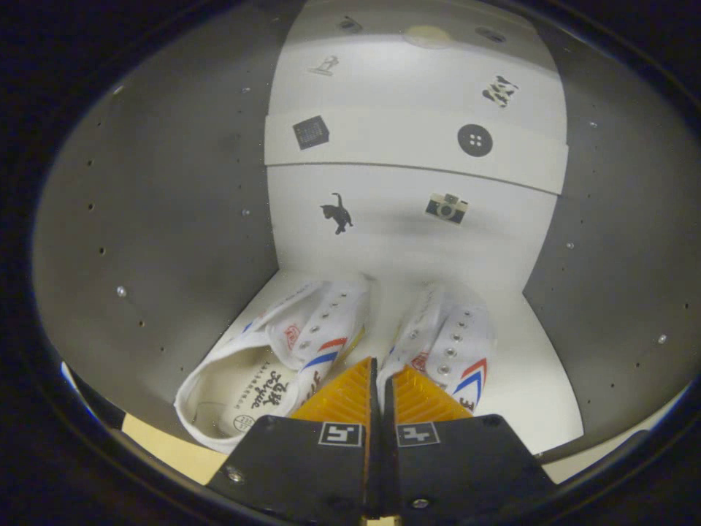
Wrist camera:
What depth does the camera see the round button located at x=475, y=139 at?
18.6 cm.

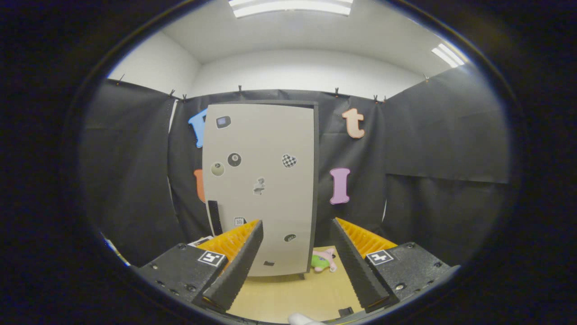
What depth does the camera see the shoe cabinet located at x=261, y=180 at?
46.7 cm.

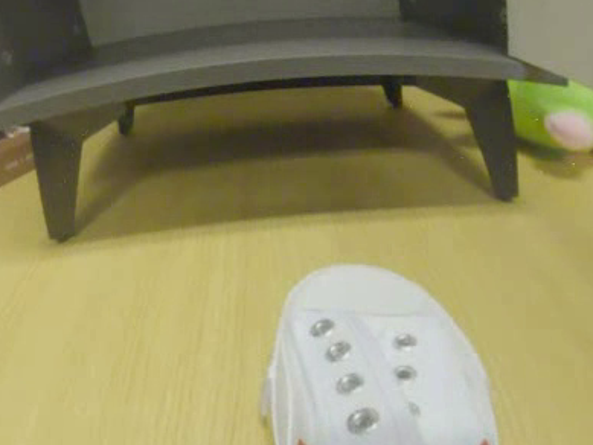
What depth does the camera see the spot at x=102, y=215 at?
38.6 cm.

